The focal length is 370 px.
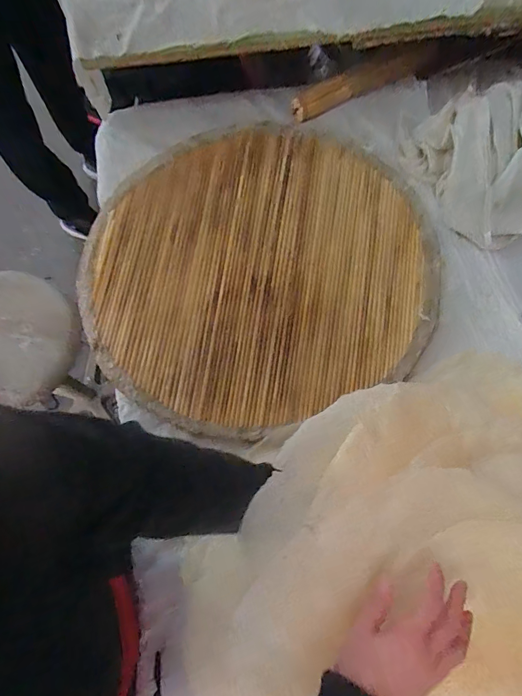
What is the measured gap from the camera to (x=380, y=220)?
713mm

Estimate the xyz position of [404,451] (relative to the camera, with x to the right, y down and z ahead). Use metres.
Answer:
(0.164, 0.119, 0.393)

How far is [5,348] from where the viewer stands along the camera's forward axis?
85.6cm

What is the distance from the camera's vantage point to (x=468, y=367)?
1.916 feet

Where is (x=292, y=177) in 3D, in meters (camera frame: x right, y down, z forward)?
(0.066, -0.322, 0.757)

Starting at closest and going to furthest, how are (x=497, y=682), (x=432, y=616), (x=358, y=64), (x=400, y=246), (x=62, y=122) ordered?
(x=432, y=616), (x=497, y=682), (x=400, y=246), (x=358, y=64), (x=62, y=122)

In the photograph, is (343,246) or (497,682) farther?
(343,246)

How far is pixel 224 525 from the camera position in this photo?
36.5 cm

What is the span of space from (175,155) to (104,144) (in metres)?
0.17

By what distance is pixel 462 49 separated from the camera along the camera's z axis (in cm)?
76.9

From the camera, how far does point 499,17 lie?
691 millimetres

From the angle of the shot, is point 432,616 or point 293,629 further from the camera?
point 293,629

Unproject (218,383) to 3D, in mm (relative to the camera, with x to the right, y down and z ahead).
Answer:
(-68, 64, 606)

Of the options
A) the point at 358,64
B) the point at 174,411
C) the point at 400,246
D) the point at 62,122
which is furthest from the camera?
the point at 62,122

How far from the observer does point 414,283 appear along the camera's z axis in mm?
653

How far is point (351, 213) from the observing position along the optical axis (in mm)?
726

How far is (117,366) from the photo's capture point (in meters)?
0.62

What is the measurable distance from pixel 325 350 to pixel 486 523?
0.34 meters

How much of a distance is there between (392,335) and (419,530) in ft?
1.09

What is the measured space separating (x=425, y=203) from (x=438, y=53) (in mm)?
298

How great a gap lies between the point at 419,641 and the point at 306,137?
0.86 m

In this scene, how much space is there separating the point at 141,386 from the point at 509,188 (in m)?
0.71

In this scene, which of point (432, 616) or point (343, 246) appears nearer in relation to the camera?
point (432, 616)
